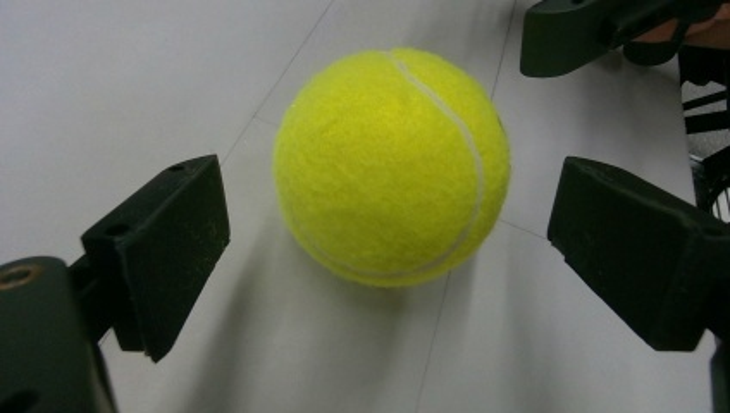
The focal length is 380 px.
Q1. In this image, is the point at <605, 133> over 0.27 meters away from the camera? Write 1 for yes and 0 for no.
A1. 0

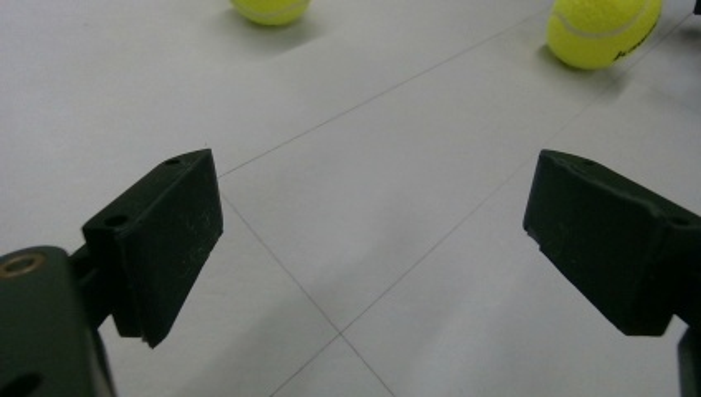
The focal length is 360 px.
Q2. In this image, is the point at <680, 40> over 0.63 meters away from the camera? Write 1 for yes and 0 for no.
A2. 0

